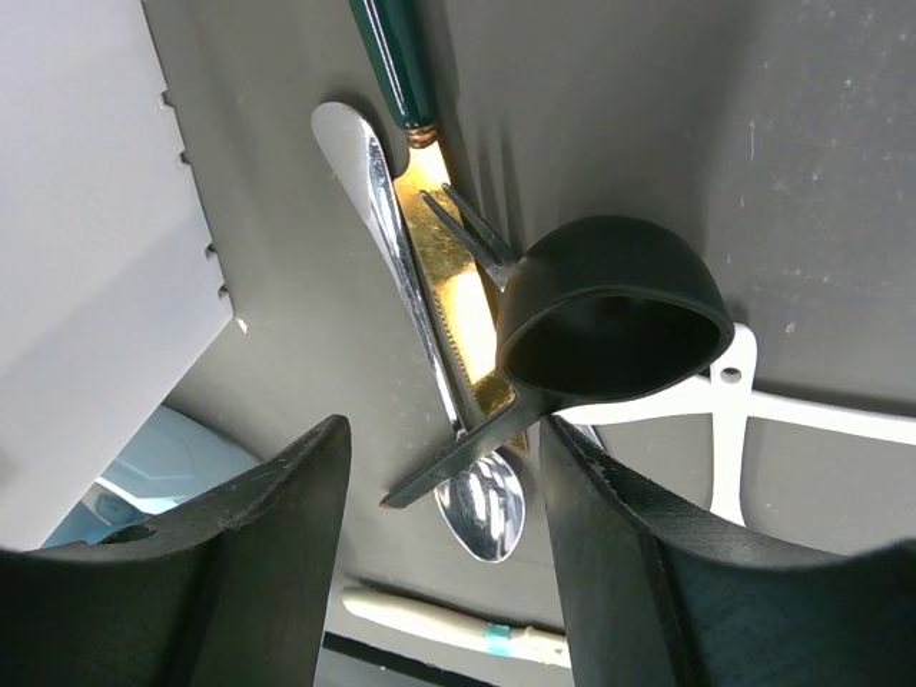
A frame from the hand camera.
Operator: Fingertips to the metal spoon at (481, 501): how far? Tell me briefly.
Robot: Distance is 6.5 cm.
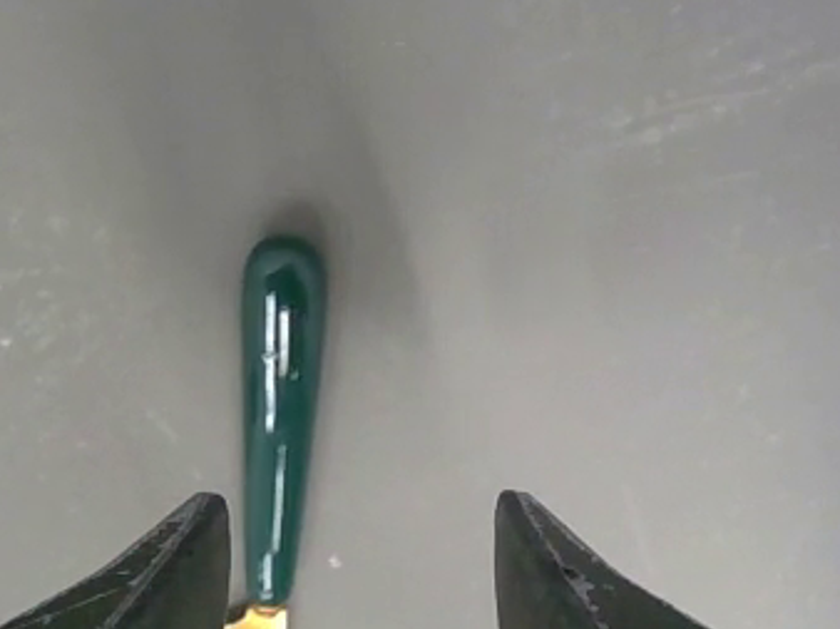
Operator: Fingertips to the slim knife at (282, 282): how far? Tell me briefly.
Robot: Distance is 4.0 cm.
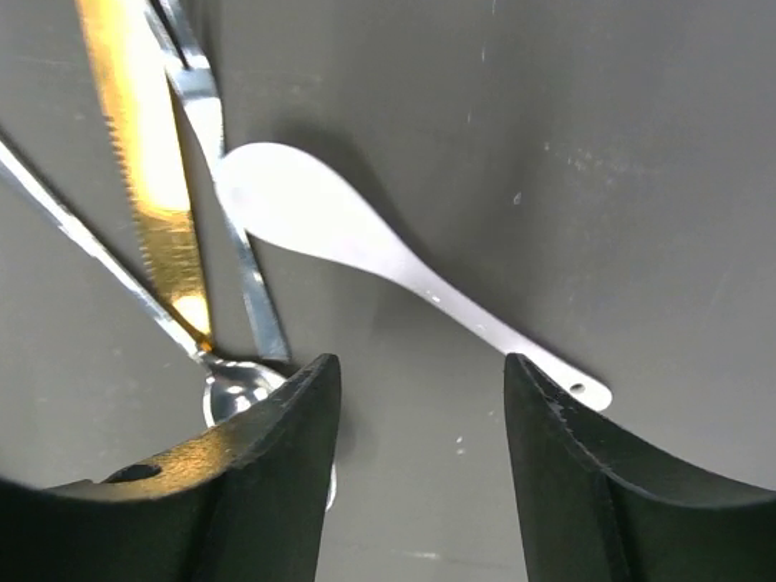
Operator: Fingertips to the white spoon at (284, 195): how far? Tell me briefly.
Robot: Distance is 5.6 cm.
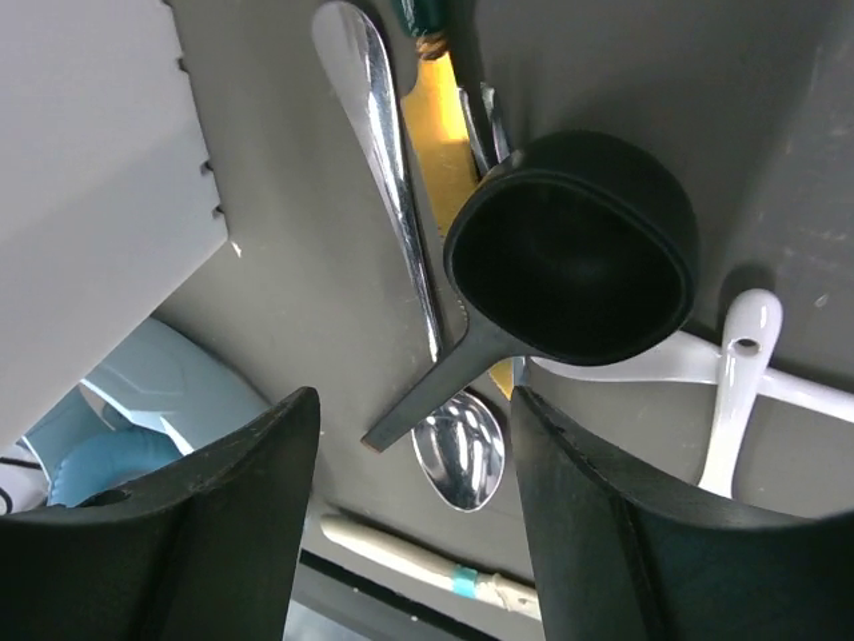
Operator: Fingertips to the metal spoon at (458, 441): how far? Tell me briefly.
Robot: Distance is 4.8 cm.
